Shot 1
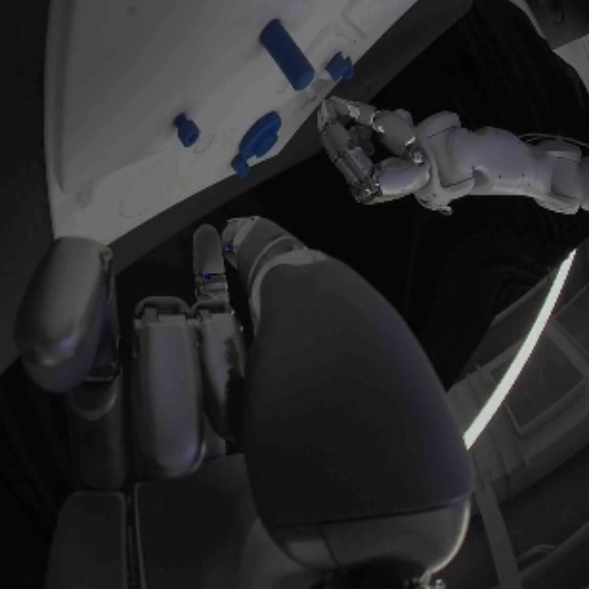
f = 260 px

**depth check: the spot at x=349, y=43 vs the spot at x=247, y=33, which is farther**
The spot at x=349, y=43.

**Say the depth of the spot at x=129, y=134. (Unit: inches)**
3.9 in.

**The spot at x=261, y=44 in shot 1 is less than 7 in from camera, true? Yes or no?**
Yes.

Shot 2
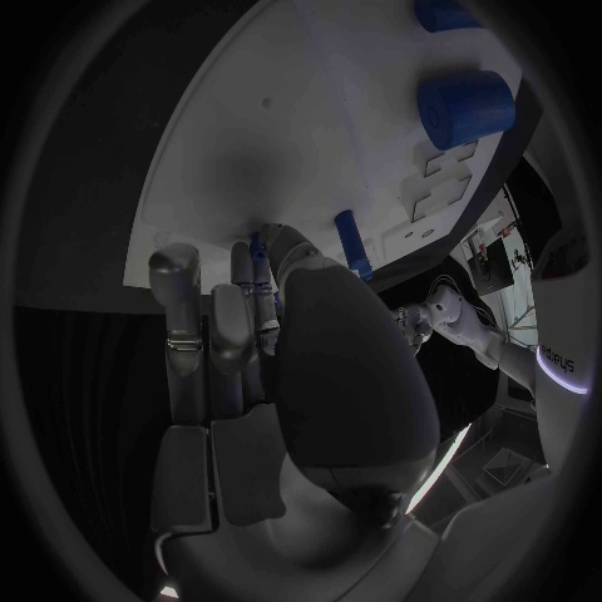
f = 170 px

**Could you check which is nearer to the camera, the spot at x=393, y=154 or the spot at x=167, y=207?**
The spot at x=167, y=207.

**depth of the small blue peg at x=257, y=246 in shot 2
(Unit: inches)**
4.5 in.

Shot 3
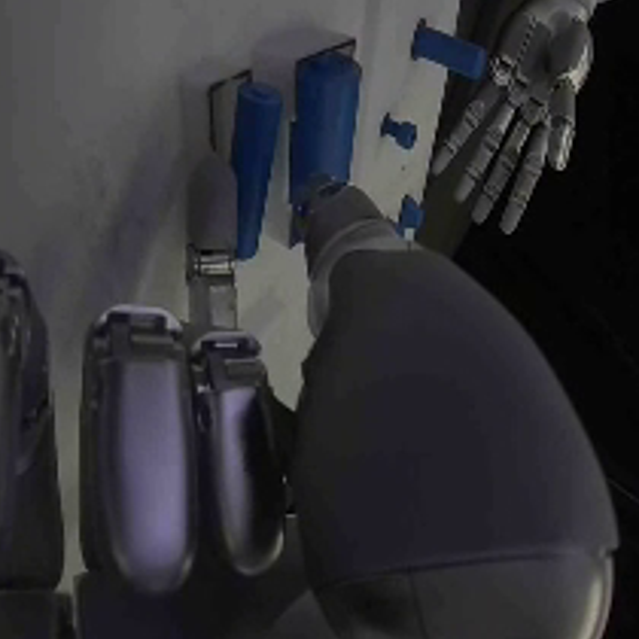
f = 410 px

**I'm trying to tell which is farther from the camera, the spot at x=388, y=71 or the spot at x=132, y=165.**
The spot at x=388, y=71.

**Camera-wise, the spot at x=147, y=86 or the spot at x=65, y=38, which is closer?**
The spot at x=65, y=38.

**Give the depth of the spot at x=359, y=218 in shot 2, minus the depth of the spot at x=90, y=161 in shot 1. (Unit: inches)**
1.8 in.

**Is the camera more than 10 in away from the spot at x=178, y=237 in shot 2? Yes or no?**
No.

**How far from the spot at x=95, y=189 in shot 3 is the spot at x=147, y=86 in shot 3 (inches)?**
1.2 in.

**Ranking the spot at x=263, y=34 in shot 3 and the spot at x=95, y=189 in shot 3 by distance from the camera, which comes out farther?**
The spot at x=263, y=34 in shot 3.

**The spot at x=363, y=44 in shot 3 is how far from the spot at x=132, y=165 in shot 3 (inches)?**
5.6 in.

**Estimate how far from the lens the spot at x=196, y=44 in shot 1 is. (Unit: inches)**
3.6 in.

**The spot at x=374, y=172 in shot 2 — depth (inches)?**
4.1 in.

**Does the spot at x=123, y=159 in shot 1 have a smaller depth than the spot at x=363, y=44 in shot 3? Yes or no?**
Yes.

